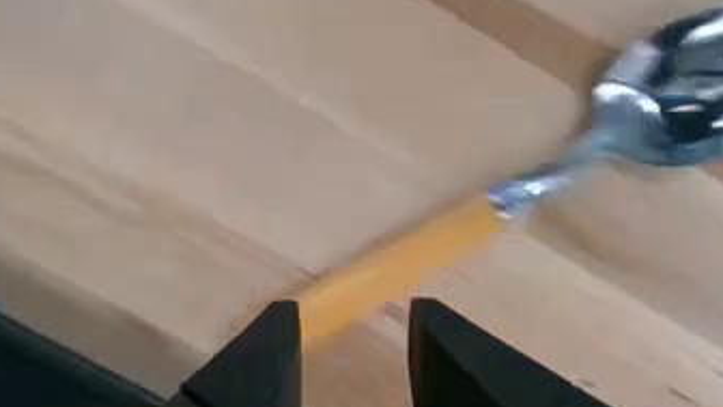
Figure out the distance from the fingertips to the spoon. (in m) No need to be exact.
Answer:
0.14
